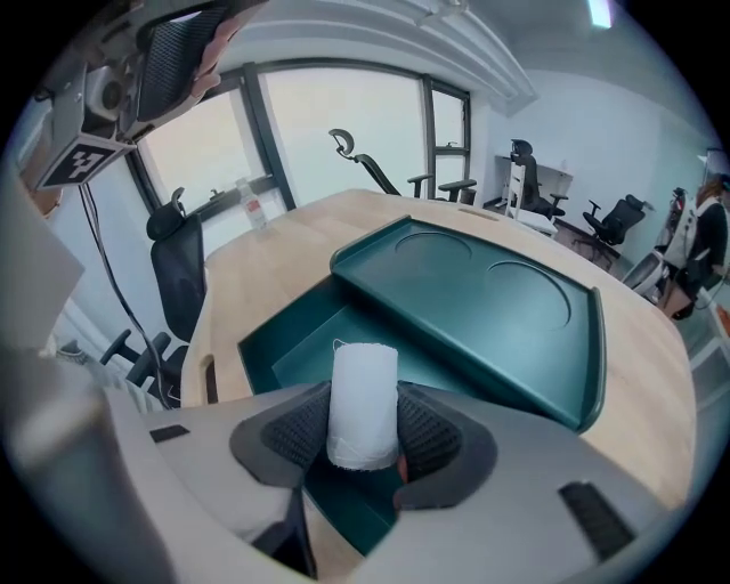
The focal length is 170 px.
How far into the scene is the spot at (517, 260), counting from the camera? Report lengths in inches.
5.6 in
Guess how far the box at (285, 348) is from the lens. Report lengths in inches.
7.2 in
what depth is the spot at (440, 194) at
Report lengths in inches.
80.5 in
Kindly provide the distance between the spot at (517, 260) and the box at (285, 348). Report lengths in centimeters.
27.2 cm
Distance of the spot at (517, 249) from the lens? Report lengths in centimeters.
27.2 cm
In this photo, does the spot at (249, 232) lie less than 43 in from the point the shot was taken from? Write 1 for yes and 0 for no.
1
